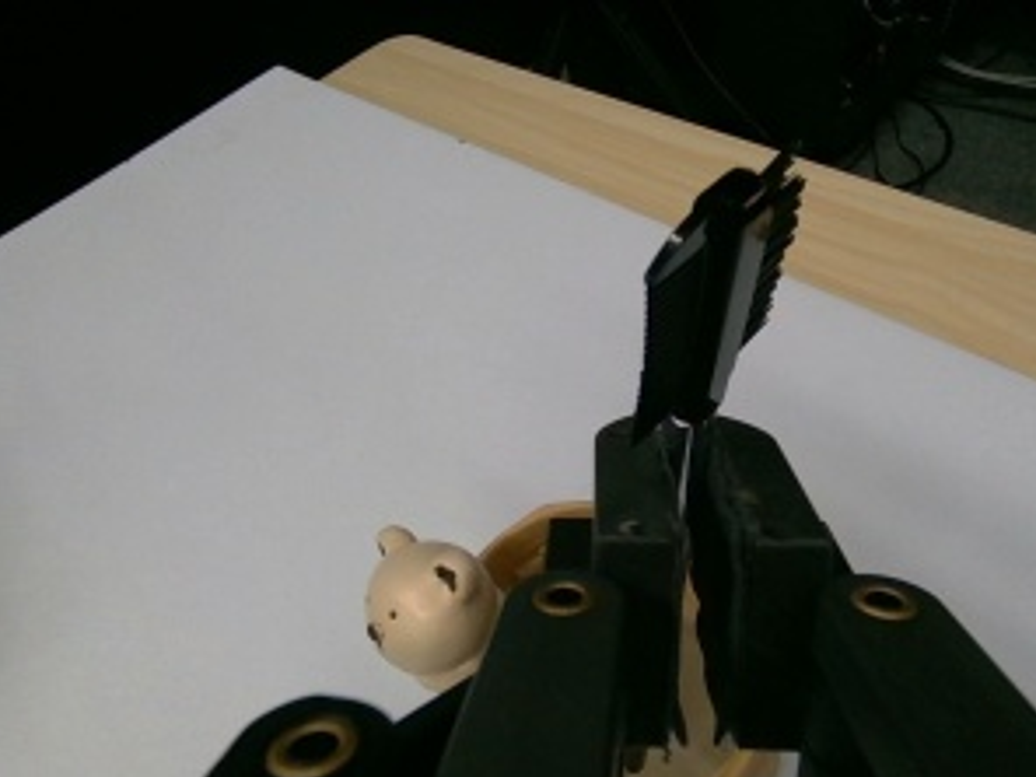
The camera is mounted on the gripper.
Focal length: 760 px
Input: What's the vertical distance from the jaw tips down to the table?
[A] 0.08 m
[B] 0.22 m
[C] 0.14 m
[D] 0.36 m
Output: [C]
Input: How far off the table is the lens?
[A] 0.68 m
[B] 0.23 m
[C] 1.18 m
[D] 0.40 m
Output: [B]
